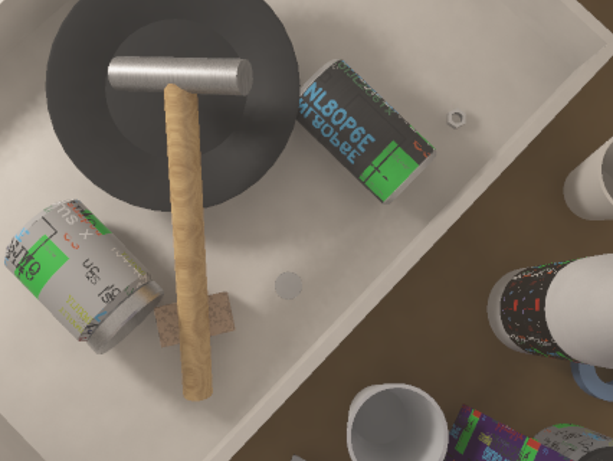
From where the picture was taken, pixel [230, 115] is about 64.0 cm away.
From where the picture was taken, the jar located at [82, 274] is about 58.7 cm away.
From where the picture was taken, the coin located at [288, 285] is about 66.6 cm away.
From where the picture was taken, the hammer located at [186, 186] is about 57.9 cm away.
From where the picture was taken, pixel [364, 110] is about 62.0 cm away.
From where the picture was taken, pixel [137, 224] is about 67.0 cm away.
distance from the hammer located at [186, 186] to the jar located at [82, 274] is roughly 10.5 cm
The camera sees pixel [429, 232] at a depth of 60.5 cm.
